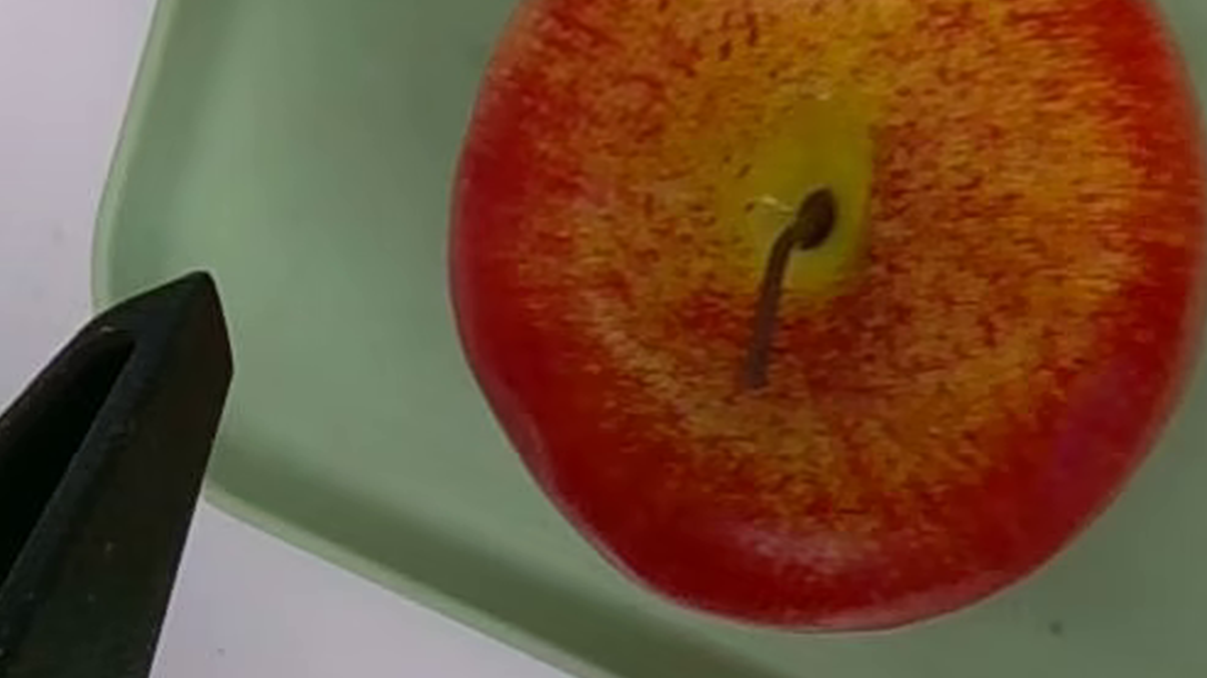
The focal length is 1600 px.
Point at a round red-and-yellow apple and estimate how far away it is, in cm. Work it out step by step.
Position in the image: (833, 231)
Edges: (461, 161), (1203, 310)
Size in pixels = sqrt((1203 - 461)^2 + (310 - 161)^2) = 757 px
Physical size ≈ 7.1 cm
Depth = focal length * physical size / size in pixels = 1600 * 7.1 / 757 = 15.0 cm
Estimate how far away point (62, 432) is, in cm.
10.6
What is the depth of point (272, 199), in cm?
23.1
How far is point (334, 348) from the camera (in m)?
0.23
